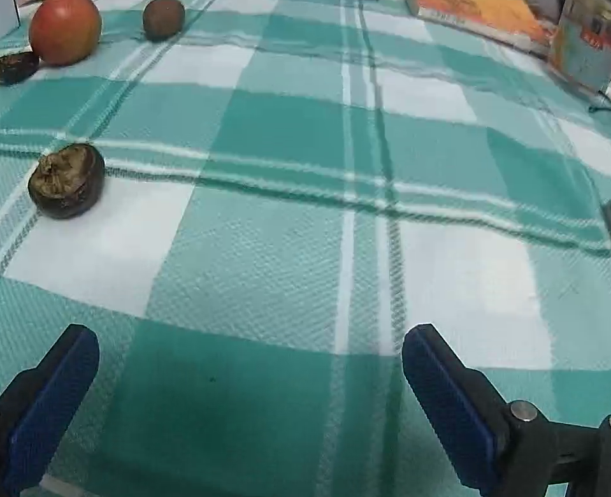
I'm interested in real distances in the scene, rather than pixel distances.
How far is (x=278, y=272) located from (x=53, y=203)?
107mm

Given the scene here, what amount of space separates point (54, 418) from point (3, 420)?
0.054 feet

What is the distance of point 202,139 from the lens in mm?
212

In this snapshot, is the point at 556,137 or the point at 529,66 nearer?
the point at 556,137

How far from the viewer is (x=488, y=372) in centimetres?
14.4

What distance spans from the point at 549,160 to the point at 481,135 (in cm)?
5.9

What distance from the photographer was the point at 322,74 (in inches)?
10.91

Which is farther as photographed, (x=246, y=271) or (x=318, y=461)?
(x=246, y=271)

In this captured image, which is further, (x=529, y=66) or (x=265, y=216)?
(x=529, y=66)

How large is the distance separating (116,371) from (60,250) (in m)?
0.07

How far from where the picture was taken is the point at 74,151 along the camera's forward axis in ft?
0.53

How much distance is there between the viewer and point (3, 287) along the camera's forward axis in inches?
5.27

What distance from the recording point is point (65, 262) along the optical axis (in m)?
0.15

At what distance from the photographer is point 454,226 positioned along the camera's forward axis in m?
0.19

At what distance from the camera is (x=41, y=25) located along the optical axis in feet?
0.72

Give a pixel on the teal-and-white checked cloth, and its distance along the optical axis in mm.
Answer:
(306, 176), 202 mm

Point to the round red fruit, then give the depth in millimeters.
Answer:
[64,28], 227 millimeters

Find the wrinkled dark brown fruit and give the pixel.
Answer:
(65, 181)

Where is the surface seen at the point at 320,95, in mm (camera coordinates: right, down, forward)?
(12, -104, 255)

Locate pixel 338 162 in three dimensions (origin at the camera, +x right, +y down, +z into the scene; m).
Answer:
(0.019, -0.047, 0.212)
